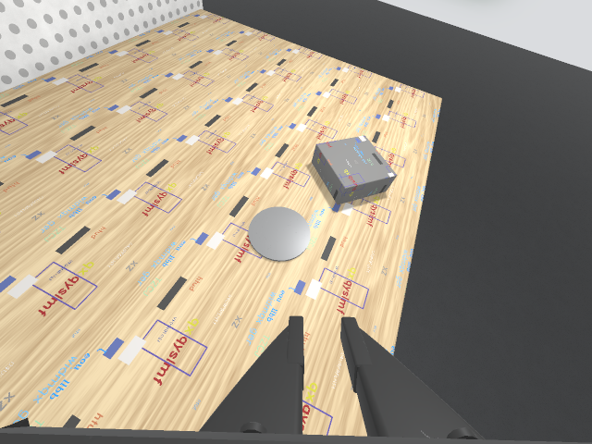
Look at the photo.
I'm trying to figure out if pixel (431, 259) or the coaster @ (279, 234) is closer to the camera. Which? the coaster @ (279, 234)
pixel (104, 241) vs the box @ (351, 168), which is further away the box @ (351, 168)
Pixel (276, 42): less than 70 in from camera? yes
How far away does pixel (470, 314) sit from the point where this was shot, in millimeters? approx. 1115 mm
